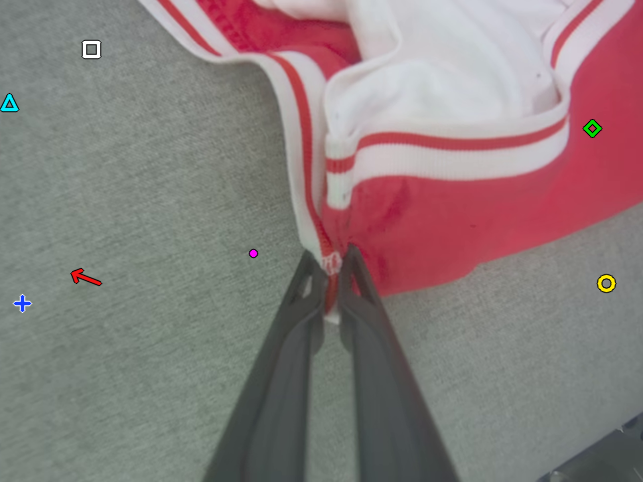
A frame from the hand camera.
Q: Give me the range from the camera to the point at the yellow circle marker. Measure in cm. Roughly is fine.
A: 14
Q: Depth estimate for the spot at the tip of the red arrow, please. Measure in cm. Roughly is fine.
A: 12
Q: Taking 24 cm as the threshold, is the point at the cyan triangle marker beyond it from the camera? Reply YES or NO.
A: NO.
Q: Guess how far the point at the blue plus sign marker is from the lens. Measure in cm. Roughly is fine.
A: 12
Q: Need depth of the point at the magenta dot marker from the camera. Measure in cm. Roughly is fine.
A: 12
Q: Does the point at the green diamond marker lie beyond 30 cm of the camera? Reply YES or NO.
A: NO.
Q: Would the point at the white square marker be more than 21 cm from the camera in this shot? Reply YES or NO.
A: NO.
